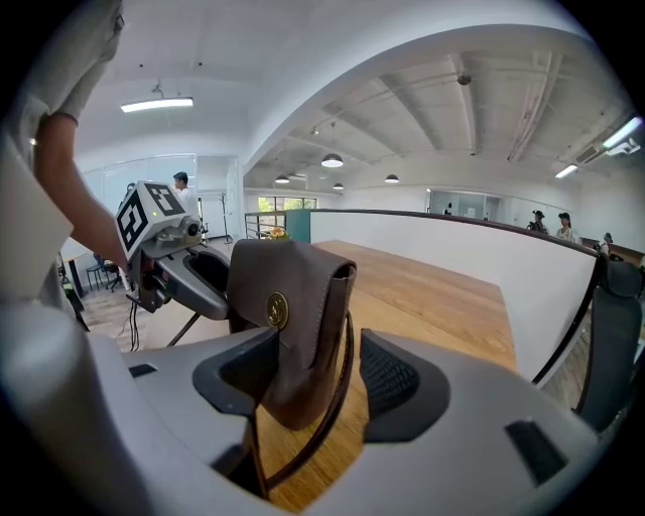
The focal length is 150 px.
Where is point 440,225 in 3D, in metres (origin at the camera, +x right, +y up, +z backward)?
(0.540, 0.137, -0.598)

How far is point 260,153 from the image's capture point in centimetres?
246.0

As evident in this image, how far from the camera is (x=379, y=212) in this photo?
2.802 ft

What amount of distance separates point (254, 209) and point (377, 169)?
5297 millimetres

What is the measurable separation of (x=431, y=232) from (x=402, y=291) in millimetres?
406

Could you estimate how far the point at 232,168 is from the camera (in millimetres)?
3132

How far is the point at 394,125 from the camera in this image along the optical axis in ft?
11.130

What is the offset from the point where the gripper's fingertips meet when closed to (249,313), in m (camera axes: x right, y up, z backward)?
(-0.057, 0.002, -0.011)

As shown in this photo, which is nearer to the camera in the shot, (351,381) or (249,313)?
(249,313)

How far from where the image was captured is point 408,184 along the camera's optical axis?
17.742 ft

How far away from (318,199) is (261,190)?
8.341 ft

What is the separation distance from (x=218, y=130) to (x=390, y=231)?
410.1cm

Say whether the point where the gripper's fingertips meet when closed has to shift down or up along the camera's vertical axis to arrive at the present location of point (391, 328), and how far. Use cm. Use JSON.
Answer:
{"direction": "down", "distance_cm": 10.4}

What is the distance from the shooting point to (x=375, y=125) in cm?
355.5

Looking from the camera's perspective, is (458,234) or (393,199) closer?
(458,234)

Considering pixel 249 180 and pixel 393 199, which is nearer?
pixel 249 180

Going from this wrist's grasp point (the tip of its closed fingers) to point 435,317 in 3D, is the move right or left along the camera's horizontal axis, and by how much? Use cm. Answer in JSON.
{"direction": "right", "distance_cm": 28.2}

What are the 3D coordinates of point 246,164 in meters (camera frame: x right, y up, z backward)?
(-1.794, 2.080, -2.993)

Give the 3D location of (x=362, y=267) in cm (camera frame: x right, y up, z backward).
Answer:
(16.0, -5.3, -62.6)

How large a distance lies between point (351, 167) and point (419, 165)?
9.902 feet

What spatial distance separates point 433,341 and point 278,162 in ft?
20.491

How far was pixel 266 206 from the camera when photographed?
17.477ft

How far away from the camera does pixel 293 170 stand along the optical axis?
5.395 meters

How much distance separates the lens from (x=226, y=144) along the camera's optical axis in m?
2.649

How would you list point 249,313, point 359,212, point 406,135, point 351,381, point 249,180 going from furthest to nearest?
point 249,180
point 406,135
point 359,212
point 351,381
point 249,313

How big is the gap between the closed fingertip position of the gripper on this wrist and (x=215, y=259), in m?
0.187

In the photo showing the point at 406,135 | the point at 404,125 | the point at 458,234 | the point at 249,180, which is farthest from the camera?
the point at 249,180
